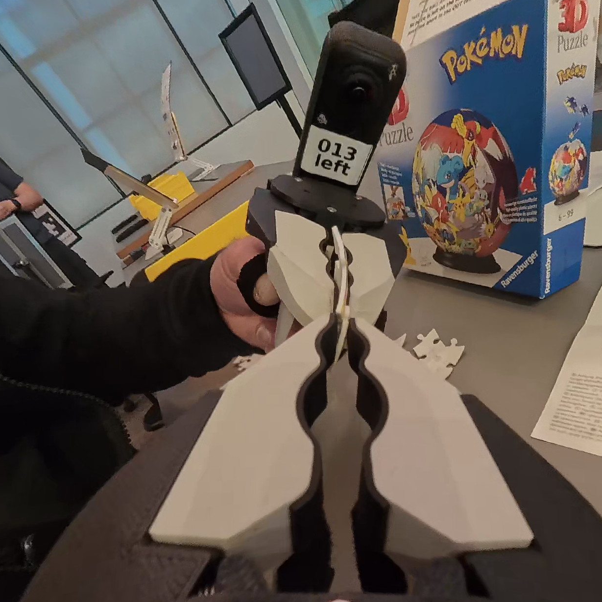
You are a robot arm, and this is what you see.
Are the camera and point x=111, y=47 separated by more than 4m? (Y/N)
Y.
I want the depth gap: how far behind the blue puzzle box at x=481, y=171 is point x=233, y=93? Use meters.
Around 5.04m.
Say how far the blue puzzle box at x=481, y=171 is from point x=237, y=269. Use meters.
Around 0.20m.
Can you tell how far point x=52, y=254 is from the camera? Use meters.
Around 2.47m.
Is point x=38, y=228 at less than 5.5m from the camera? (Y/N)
Y.
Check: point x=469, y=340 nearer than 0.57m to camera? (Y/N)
Y.
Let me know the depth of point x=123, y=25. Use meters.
Around 4.79m.
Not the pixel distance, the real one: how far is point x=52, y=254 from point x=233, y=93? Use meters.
Around 3.70m.
